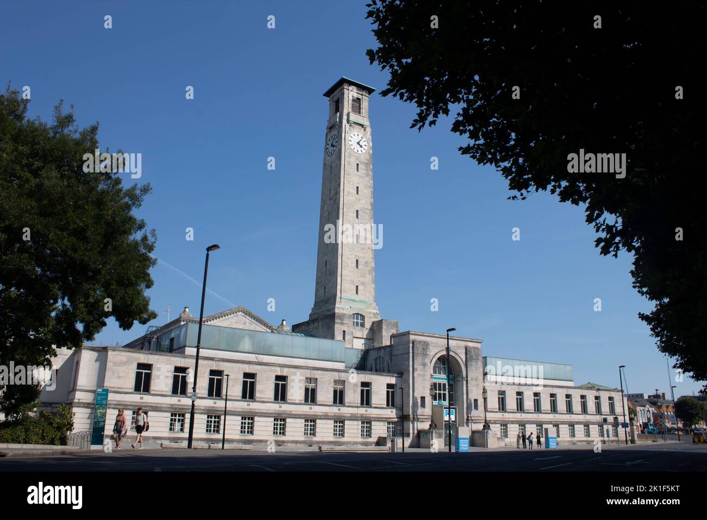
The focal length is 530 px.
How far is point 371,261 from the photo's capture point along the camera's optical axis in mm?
63406

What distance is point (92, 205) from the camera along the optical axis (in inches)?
768

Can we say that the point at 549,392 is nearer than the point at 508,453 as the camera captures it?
No

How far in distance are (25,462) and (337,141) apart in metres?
56.1

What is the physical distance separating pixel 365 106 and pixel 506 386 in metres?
39.8

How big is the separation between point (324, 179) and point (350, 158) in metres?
4.43

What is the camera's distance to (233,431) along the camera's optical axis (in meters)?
42.1

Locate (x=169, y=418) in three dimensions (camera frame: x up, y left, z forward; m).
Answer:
(-11.95, 13.84, 39.81)

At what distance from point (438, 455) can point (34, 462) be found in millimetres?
17355

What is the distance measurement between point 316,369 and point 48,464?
3394 cm

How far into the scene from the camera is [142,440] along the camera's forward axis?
121 feet

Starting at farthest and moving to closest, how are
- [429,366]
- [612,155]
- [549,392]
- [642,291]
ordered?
[549,392] → [429,366] → [642,291] → [612,155]

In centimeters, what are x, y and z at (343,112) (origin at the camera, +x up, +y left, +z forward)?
(1900, 129, 6794)

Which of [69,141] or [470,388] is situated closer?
[69,141]

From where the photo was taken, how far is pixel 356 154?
6669 cm

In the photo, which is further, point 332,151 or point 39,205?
point 332,151

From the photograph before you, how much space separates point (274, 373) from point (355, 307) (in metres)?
17.1

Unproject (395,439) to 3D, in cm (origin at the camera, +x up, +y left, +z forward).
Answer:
(-1447, -335, 4250)

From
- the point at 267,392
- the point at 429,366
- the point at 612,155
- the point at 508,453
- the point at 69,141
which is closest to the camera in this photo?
the point at 612,155

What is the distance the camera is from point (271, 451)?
34219 millimetres

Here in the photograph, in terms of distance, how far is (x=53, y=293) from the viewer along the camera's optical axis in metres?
18.5

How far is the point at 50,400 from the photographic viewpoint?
130 ft

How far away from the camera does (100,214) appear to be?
782 inches
